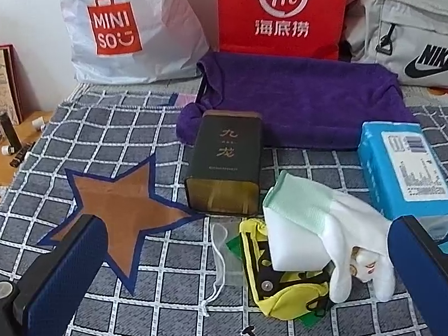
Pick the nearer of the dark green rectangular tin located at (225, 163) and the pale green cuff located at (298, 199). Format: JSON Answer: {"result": "pale green cuff"}
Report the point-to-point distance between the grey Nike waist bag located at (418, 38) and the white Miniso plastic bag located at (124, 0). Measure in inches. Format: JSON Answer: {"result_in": 20.9}
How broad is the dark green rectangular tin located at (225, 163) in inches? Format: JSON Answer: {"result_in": 3.1}
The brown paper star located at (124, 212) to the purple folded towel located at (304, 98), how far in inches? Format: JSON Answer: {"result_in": 13.6}
